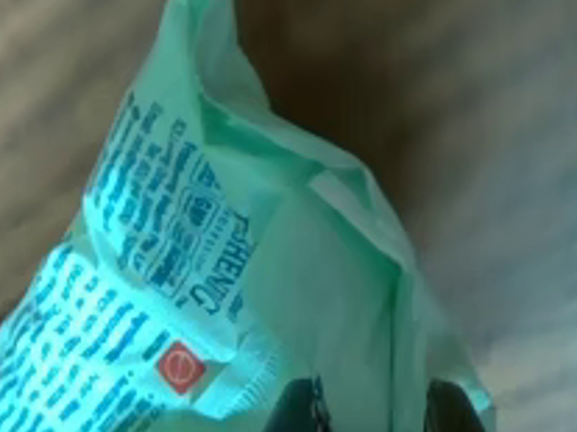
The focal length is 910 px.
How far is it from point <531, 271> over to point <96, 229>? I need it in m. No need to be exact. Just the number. 0.06
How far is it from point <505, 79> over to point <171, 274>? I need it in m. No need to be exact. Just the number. 0.05
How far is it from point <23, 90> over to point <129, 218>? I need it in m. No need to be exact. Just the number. 0.05
